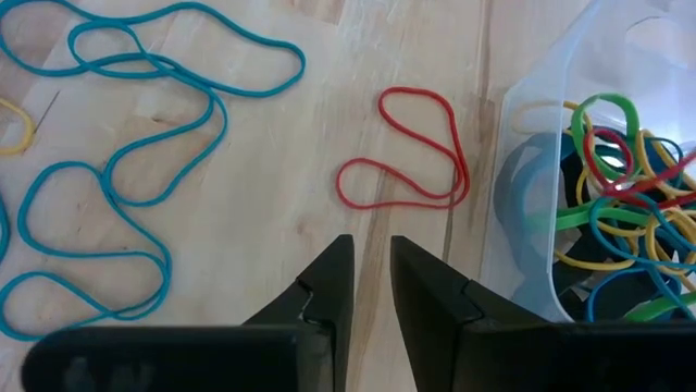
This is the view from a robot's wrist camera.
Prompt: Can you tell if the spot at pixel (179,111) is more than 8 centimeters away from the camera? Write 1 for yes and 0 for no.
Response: 1

